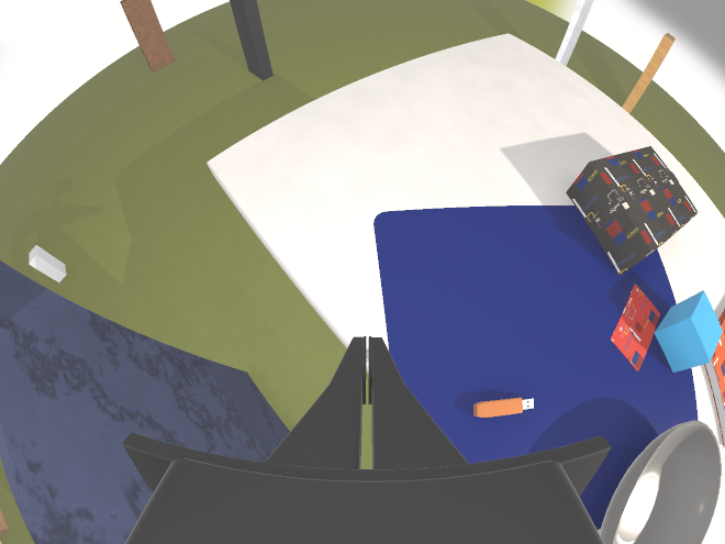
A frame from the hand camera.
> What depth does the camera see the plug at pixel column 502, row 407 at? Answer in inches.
approx. 8.2 in
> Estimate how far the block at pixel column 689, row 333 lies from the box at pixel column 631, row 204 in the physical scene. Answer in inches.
approx. 5.9 in
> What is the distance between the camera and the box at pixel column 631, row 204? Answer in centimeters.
approx. 23.3 cm
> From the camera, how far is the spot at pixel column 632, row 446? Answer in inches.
approx. 7.5 in
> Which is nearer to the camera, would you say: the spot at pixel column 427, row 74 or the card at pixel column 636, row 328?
the card at pixel column 636, row 328
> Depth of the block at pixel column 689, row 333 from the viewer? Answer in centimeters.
approx. 18.7 cm
